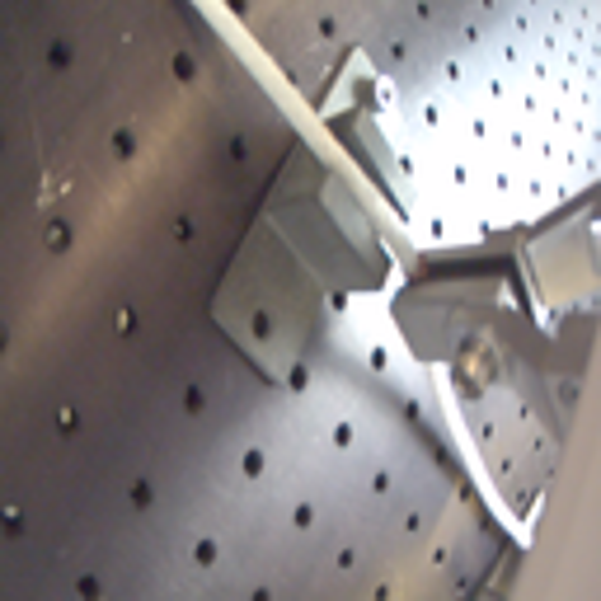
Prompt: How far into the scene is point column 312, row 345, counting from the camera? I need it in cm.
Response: Point column 312, row 345 sits about 15.5 centimeters away.

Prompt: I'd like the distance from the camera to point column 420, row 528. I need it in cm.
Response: About 18.9 centimeters.

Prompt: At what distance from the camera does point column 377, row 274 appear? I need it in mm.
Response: Depth: 134 millimeters.

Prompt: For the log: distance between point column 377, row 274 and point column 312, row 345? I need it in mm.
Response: Approximately 32 millimeters.

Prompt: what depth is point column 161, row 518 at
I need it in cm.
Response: The camera is 12.7 centimeters from point column 161, row 518.

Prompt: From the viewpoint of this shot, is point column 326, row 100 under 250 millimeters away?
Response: yes

